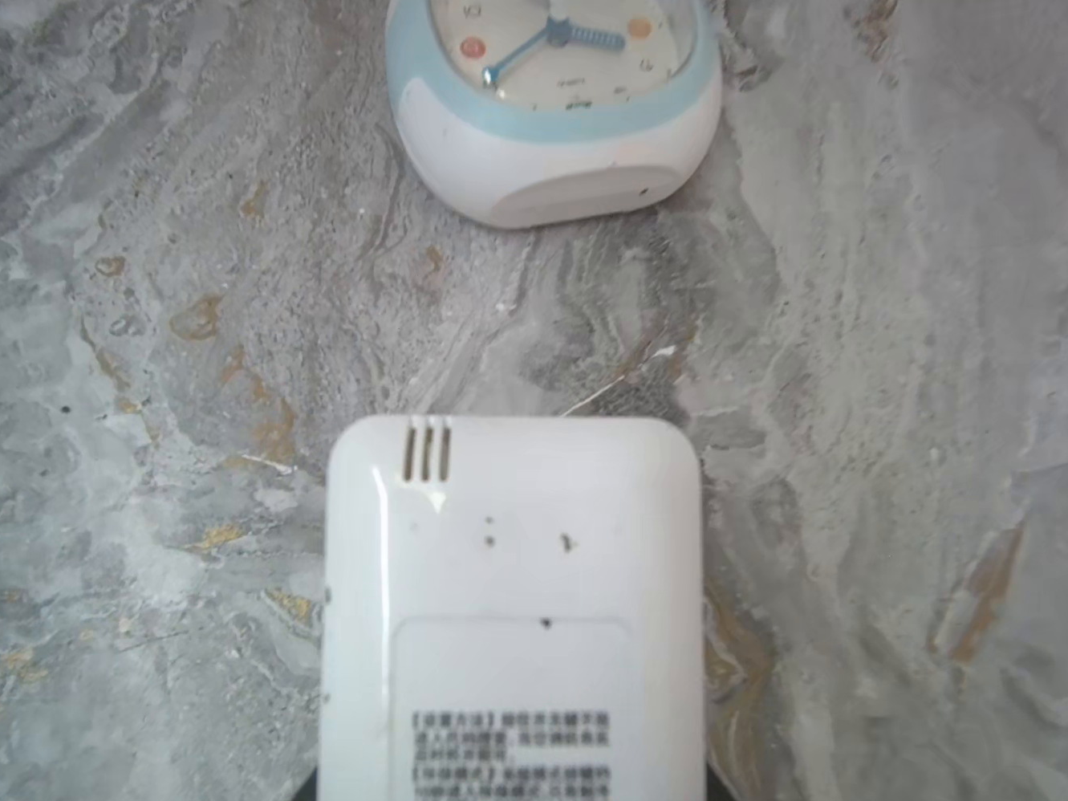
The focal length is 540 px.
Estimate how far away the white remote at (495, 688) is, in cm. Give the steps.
Actual span: about 5.1 cm
Edge pixels: (321, 688), (703, 688)
Span in the image = 703 - 321 = 382 px
Depth = focal length * actual span / span in the image = 540 * 5.1 / 382 = 7.2 cm
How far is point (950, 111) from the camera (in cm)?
20.7
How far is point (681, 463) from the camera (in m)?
0.074
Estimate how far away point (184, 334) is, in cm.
16.4
